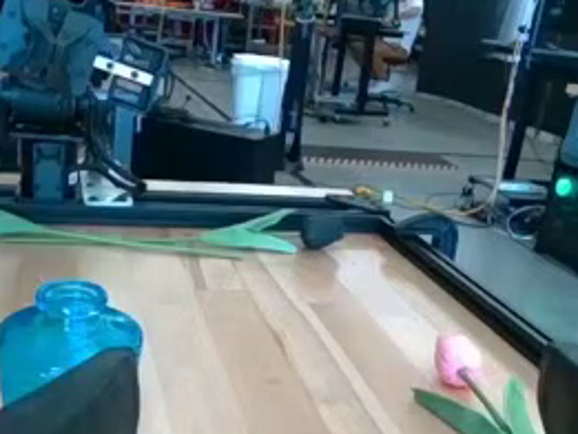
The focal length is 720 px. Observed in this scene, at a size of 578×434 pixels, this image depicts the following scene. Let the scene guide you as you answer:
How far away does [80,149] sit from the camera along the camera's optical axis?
0.722 meters

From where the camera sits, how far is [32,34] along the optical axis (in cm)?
54.9

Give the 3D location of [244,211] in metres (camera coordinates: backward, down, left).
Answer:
(-0.784, -0.005, 0.049)

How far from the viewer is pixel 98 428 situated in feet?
0.277

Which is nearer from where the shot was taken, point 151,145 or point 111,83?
point 111,83

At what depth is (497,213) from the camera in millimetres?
3882

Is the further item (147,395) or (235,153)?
(235,153)

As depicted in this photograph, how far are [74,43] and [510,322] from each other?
1.349ft

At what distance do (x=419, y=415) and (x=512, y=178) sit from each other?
12.818ft

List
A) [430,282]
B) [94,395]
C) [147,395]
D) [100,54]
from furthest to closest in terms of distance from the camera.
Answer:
1. [430,282]
2. [100,54]
3. [147,395]
4. [94,395]

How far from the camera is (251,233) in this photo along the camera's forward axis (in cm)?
74.0

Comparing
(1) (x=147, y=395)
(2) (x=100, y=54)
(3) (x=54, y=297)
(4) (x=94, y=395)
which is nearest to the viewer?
(4) (x=94, y=395)

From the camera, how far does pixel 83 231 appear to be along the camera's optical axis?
70.0 cm

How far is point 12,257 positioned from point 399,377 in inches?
13.52

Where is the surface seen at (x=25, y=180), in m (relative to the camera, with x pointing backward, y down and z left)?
(-0.717, -0.037, 0.267)

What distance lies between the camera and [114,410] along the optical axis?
0.090 metres

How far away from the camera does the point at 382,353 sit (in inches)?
21.03

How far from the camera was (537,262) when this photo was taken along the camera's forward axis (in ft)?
11.187

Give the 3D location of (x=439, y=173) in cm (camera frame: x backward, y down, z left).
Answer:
(-457.0, -26.7, -94.2)

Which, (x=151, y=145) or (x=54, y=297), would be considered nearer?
(x=54, y=297)

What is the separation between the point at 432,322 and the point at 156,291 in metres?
0.232

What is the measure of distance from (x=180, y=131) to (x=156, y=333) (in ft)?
6.799

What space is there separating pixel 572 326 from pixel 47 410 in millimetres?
2888
